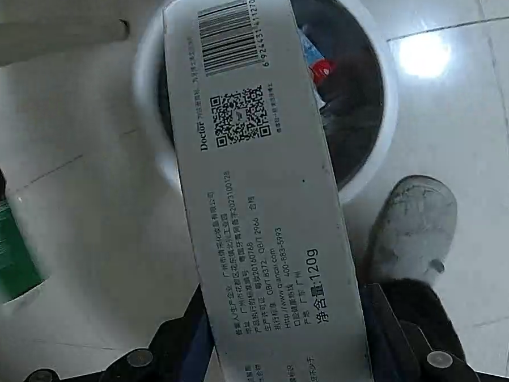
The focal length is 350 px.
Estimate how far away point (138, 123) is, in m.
0.604
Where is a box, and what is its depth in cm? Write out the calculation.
Location: (258, 183)
Endpoints: (199, 273), (348, 241)
Size in the image = √((348 − 199)² + (273 − 241)²) = 152 px
Real size ≈ 4.3 cm
Depth = focal length × real size ÷ size in the image = 350 × 4.3 ÷ 152 = 9.9 cm
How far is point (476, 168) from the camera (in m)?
0.507
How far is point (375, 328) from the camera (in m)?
0.091
